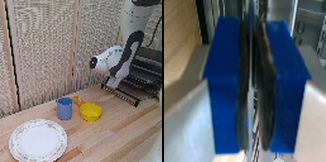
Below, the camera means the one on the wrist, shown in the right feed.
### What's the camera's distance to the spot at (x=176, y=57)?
0.183 meters

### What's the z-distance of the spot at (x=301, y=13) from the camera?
0.364 meters

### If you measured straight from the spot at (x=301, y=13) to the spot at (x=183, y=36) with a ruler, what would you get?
0.279 meters

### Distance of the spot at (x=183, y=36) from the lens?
0.188 meters

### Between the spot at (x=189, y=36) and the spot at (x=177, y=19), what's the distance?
0.026 meters

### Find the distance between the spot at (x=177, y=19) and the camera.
0.174 meters

